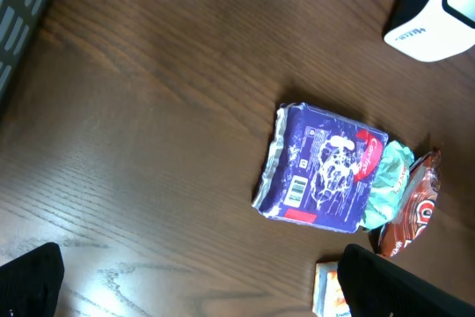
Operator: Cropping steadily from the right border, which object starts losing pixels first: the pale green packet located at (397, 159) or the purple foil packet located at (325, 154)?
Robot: The pale green packet
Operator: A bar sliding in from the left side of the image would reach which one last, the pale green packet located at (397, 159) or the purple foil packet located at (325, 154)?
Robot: The pale green packet
